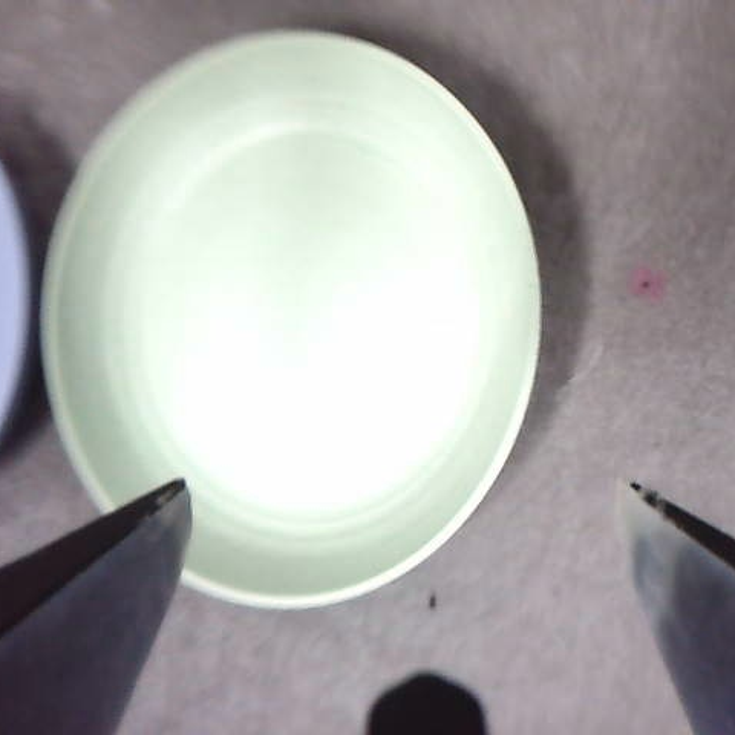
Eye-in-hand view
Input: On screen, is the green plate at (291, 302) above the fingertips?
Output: yes
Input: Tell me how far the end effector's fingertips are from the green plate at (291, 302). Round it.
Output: 0.15 m
